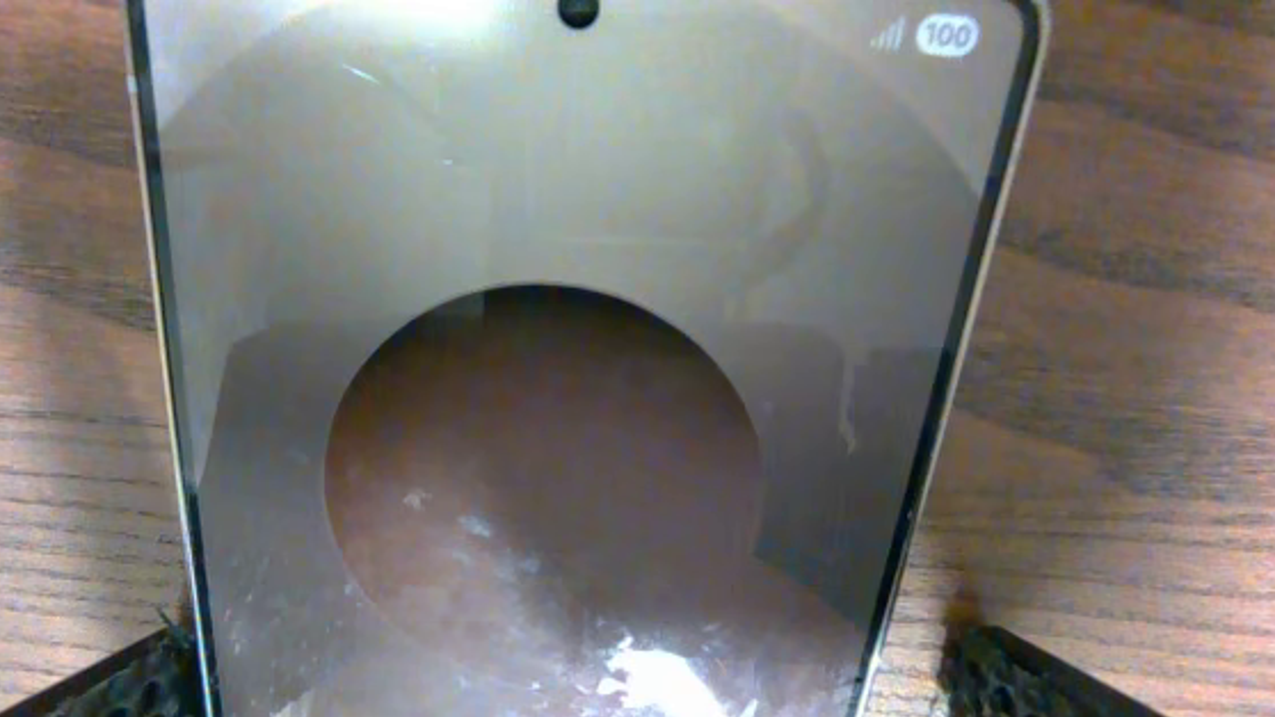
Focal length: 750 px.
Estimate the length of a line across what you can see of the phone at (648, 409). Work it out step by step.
Actual size ≈ 8.4 cm
Edge pixels: (172, 409), (947, 409)
Size in the image = 947 − 172 = 775 px
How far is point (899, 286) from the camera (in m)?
0.07
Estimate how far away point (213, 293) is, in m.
0.07
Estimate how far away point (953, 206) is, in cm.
7.2
